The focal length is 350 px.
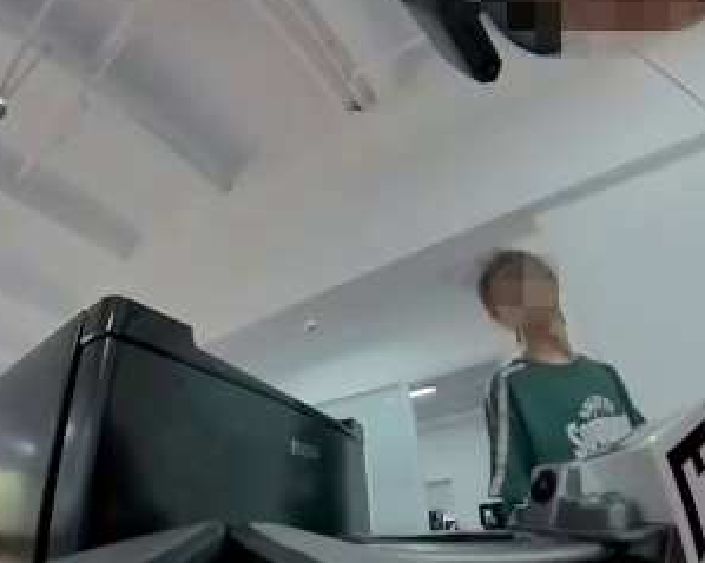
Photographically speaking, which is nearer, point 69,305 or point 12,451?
point 12,451

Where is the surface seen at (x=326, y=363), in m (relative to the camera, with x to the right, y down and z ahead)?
(-0.278, 0.957, 4.146)

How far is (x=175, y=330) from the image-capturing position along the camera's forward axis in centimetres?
20.6

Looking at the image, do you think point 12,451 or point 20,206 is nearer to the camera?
point 12,451

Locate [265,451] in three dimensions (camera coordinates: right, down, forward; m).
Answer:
(-0.062, 0.131, 0.249)

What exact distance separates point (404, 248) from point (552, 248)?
2.136 feet

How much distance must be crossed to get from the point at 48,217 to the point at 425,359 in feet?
13.30

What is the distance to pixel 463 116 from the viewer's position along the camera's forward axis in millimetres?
2071

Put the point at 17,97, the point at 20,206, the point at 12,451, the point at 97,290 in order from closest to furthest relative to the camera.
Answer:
1. the point at 12,451
2. the point at 17,97
3. the point at 20,206
4. the point at 97,290

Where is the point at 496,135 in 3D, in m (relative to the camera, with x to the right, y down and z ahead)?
(0.759, -0.753, 1.902)

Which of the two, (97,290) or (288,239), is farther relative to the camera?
(97,290)

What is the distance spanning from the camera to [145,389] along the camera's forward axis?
0.17m

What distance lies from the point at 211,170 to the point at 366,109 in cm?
128.5

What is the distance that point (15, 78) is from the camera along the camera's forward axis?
5.279 feet

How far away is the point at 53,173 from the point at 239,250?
2.02m

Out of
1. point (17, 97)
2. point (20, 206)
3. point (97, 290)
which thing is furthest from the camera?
point (97, 290)

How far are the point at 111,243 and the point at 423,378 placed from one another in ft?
11.59

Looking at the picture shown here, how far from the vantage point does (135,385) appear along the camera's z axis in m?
0.16

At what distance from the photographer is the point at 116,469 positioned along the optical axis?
5.16 inches

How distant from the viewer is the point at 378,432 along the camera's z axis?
11.508 ft

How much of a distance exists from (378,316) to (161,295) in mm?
2358

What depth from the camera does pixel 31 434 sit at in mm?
146

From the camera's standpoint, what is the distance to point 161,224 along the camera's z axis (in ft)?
10.83
